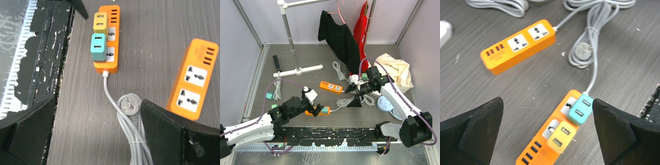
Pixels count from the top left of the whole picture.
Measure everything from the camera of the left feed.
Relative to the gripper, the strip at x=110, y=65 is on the right.
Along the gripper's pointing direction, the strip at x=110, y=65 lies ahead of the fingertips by 14.1 cm.
